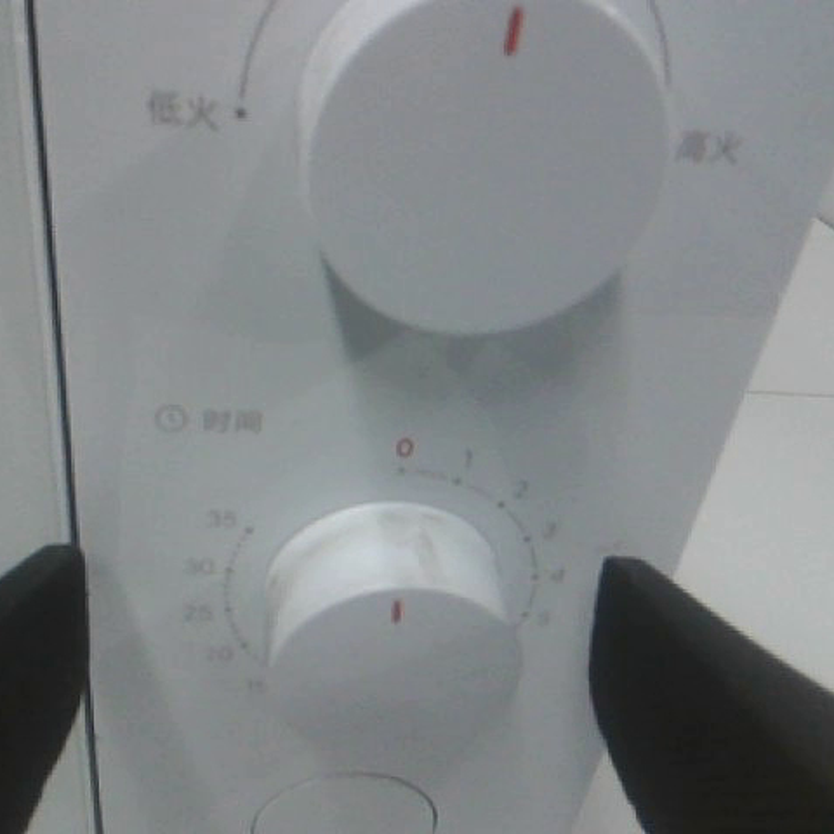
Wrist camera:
- required lateral move for the large white round power knob at pixel (489, 157): right
- tool tip to the small white round timer dial at pixel (393, 608): 0.8 cm
- sensor-to-large white round power knob at pixel (489, 157) distance: 8.4 cm
- Wrist image vertical direction from the gripper axis for the large white round power knob at pixel (489, 157): up
